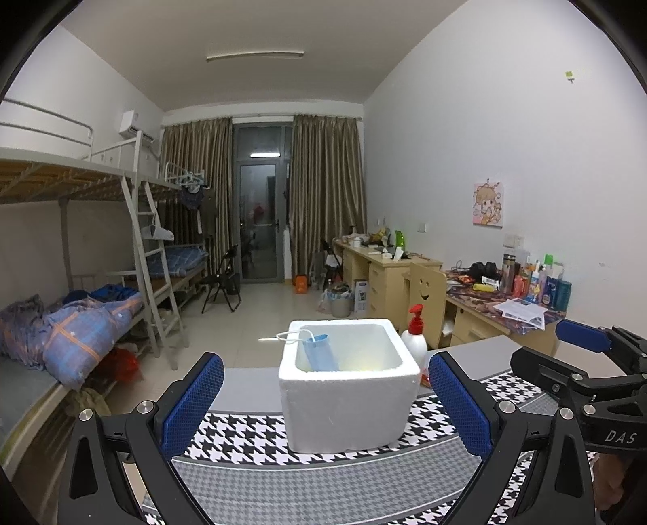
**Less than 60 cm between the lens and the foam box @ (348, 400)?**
yes

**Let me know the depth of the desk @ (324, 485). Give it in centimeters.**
Roughly 26.1 cm.

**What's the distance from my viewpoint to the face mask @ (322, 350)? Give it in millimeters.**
The face mask @ (322, 350) sits about 380 mm away.

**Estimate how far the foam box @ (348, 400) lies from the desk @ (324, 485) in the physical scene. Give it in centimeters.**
14.1 cm

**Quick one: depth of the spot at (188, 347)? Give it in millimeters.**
Depth: 1926 mm.

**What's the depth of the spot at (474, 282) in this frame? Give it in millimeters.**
The camera is 1296 mm from the spot at (474, 282).

